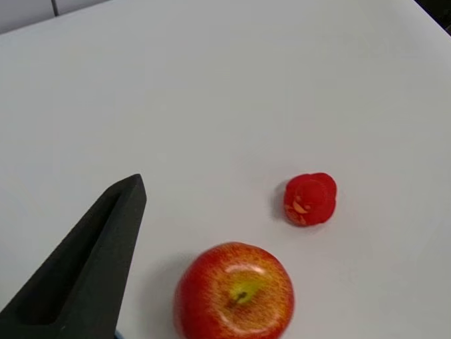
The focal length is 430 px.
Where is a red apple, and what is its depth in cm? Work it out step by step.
Pixel: (233, 306)
Opposite edges: (189, 267), (278, 338)
Size in the image = sqrt((278 - 189)^2 + (338 - 267)^2) = 114 px
Actual size: about 7.5 cm
Distance = focal length * actual size / size in the image = 430 * 7.5 / 114 = 28.3 cm
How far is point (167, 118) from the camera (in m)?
0.40
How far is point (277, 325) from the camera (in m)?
0.28
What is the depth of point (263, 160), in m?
0.40
